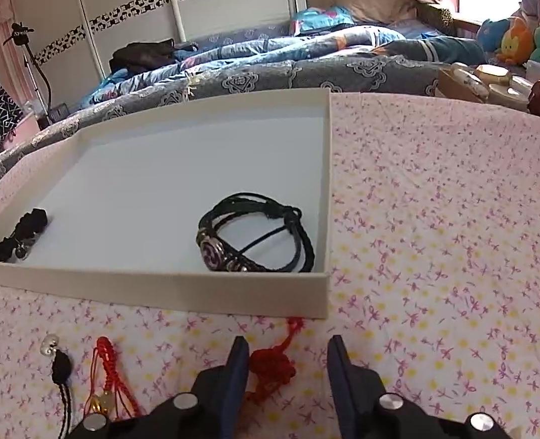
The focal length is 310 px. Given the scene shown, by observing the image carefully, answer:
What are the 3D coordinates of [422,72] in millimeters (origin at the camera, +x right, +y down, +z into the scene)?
(325, -336, 566)

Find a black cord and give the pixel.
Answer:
(57,364)

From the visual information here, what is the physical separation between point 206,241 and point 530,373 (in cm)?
18.7

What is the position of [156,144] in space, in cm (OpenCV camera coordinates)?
(-12.9, -8.9, 33.0)

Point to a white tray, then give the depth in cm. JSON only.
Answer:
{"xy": [146, 287], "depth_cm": 14.5}

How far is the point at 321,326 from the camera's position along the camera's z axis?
139 millimetres

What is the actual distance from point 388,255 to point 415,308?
3.8 centimetres

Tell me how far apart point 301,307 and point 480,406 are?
0.10m

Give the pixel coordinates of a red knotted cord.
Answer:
[273, 370]

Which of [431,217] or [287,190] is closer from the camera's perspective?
[431,217]

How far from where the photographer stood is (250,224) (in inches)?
7.77

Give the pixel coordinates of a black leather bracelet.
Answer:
(258, 239)

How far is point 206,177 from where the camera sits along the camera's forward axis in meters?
0.25

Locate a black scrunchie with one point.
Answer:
(19, 234)

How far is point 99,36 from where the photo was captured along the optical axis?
90.20 inches

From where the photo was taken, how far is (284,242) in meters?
0.18

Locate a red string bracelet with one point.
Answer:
(110, 379)

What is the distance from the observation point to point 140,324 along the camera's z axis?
154mm

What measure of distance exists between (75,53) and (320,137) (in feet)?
11.15

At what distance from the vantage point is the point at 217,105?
330mm

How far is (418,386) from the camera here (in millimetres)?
107

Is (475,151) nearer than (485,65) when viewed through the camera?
Yes

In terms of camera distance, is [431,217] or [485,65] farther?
[485,65]
